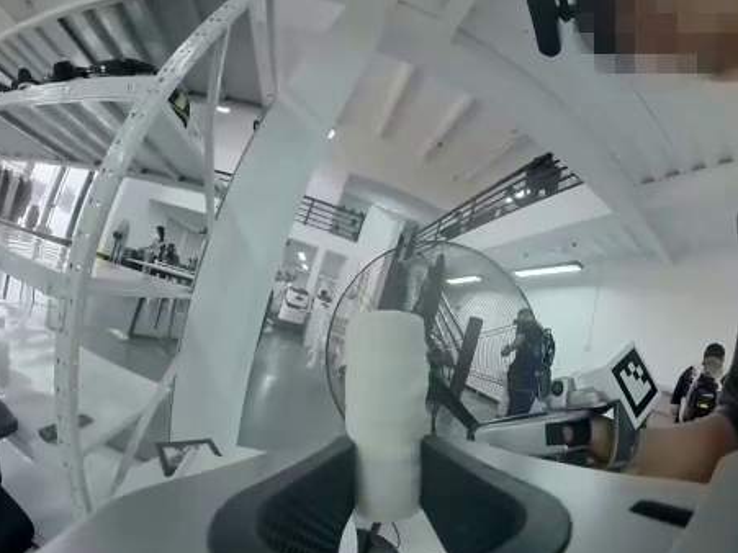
<question>Teleop here, how wide is the cylinder so I can set the jaws in mm?</question>
<answer>38 millimetres</answer>
